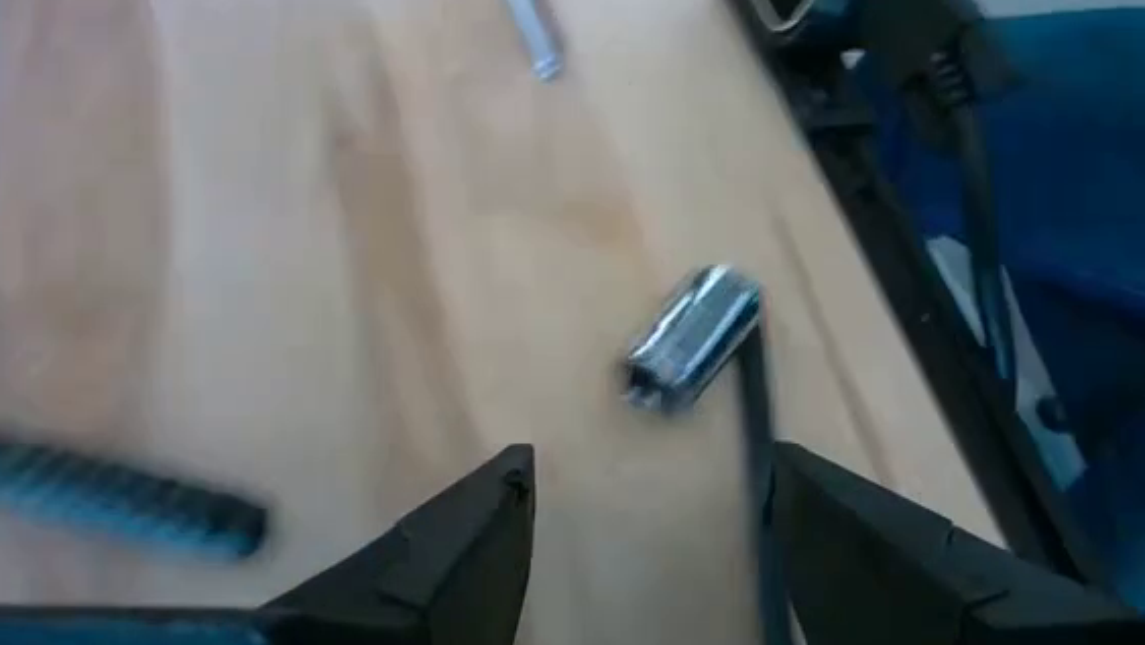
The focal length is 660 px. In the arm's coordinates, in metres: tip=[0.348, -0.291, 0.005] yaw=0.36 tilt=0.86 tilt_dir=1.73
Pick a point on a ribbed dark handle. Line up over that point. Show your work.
Ribbed dark handle: pixel (110, 495)
Spot straight below the gripper: (642, 493)
Offset right in the image ≈ -0.081 m
Offset up in the image ≈ -0.009 m
Image right, in the arm's axes = (cos(yaw), sin(yaw)) = (cos(0.36), sin(0.36)) = (0.936, 0.352)
Image up, in the arm's axes = (-sin(yaw), cos(yaw)) = (-0.352, 0.936)
Move = offset right * image right + offset up * image up = -0.081 * (0.936, 0.352) + (-0.009) * (-0.352, 0.936) = (-0.073, -0.037) m
Target = tip + move = (0.348, -0.291) + (-0.073, -0.037) = (0.275, -0.328) m
Length of the move = sqrt((-0.073)^2 + (-0.037)^2) = 0.082 m
Lined up before moving (within 0.02 m)? 0.082 >= 0.02, so no
